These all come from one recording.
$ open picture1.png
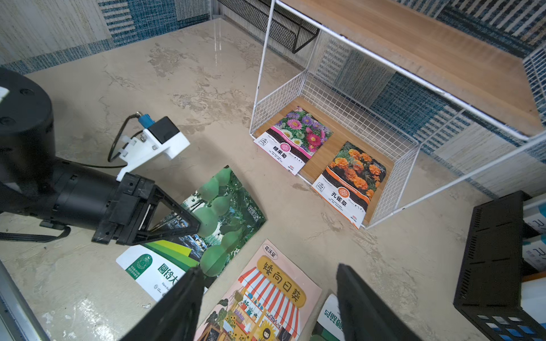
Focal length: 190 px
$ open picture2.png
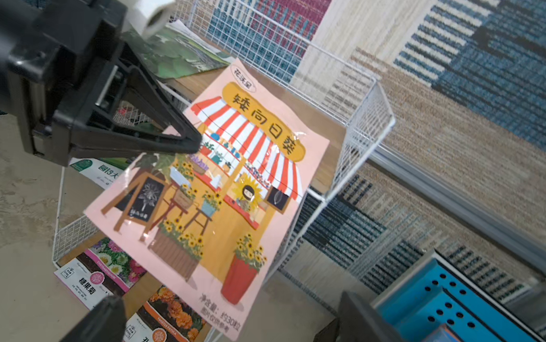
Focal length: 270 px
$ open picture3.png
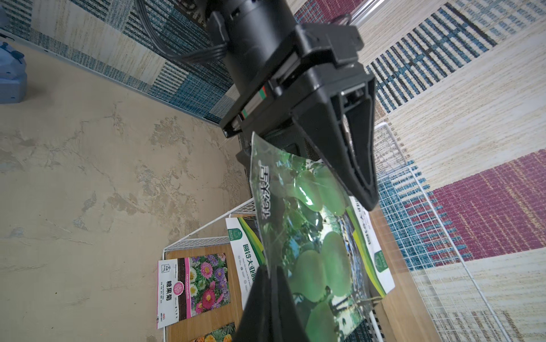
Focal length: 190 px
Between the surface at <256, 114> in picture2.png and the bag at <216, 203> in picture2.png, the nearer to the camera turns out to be the bag at <216, 203> in picture2.png.
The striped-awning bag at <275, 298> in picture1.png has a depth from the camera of 286 mm.
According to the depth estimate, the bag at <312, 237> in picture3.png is 133 mm from the camera.
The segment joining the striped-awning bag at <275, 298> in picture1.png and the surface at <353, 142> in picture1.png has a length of 367 mm.
